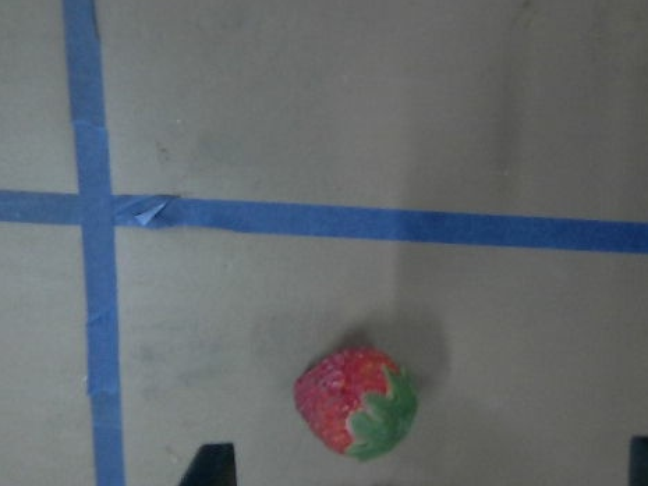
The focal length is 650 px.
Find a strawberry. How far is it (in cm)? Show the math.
Position in the image: (357, 401)
Edge pixels: (326, 358), (392, 446)
Size in the image = √((392 − 326)² + (446 − 358)²) = 110 px
Actual size ≈ 3.2 cm
Distance = focal length × actual size ÷ size in the image = 650 × 3.2 ÷ 110 = 18.9 cm
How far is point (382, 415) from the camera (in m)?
0.182
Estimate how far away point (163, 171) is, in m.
0.191
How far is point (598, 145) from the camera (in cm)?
18.9
